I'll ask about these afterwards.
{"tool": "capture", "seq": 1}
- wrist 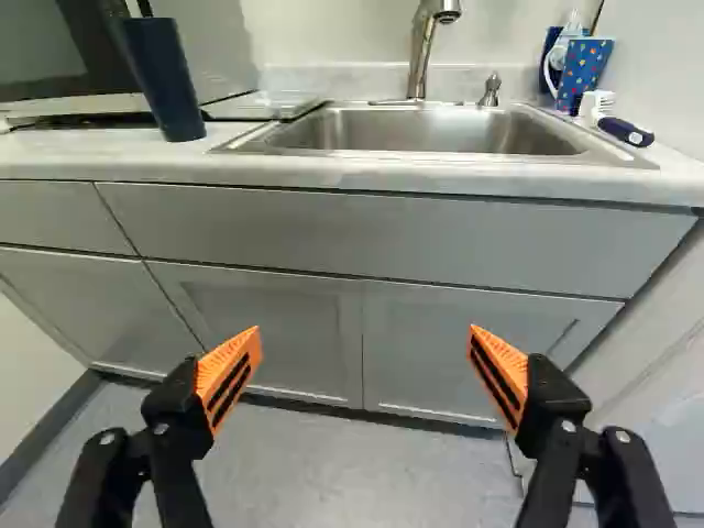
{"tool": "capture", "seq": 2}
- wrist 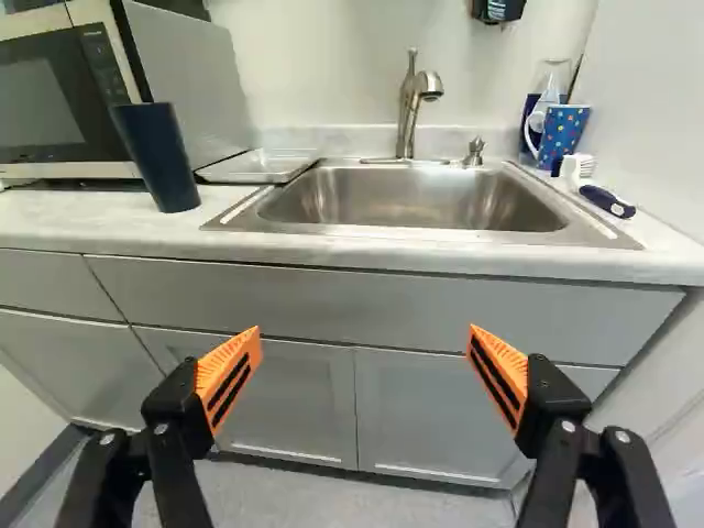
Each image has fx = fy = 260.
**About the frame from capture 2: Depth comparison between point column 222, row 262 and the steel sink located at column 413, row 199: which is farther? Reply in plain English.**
The steel sink located at column 413, row 199.

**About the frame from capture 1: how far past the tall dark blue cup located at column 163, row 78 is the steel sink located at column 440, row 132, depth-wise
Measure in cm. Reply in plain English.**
29.8 cm behind.

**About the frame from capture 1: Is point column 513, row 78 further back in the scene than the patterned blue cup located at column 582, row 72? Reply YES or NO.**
YES

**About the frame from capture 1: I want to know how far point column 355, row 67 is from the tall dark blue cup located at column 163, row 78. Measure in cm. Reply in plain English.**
Around 53.3 cm, point to point.

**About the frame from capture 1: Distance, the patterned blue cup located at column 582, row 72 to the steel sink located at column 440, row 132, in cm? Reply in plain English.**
Just about 30.9 cm.

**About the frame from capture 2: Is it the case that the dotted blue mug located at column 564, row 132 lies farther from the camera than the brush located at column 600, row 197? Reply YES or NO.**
YES

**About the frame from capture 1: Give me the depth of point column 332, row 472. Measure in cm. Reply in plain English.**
Looks like 71.3 cm.

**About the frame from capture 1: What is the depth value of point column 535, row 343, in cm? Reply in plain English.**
Estimated at 49.6 cm.

